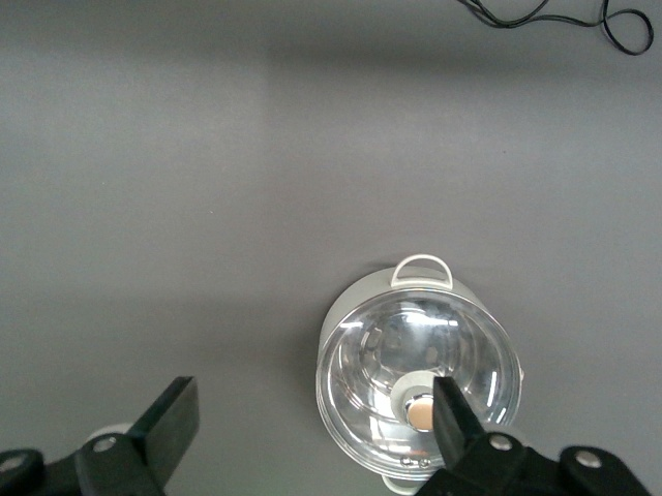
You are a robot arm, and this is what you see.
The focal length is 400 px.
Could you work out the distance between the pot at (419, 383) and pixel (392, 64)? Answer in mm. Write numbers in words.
four hundred thirteen millimetres
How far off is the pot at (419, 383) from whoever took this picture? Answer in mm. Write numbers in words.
four hundred twenty-two millimetres
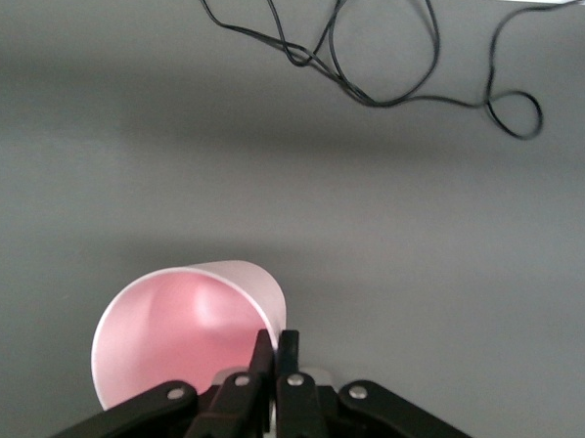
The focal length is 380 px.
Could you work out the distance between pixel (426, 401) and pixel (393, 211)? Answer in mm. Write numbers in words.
two hundred fifty-seven millimetres
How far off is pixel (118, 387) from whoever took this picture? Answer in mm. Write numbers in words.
one hundred fifty-six millimetres
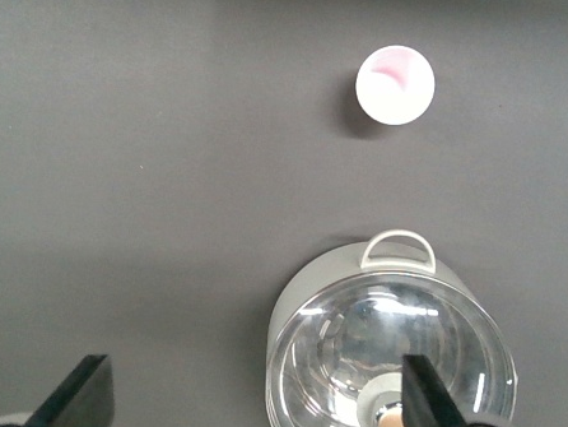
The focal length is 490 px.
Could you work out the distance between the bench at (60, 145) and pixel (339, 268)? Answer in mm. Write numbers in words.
three hundred fifty-nine millimetres
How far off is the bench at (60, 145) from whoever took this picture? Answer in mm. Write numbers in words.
five hundred eighty millimetres
